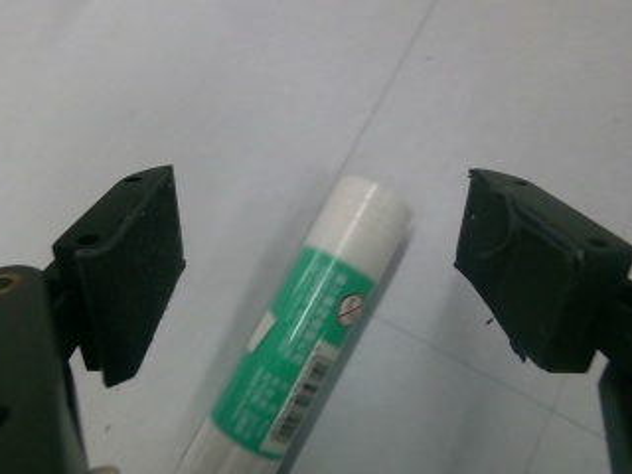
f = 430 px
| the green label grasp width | 22 millimetres. |
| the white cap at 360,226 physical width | 26 millimetres. |
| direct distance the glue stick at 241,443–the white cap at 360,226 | 68 millimetres. |
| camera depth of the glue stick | 115 millimetres. |
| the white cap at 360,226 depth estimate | 124 millimetres. |
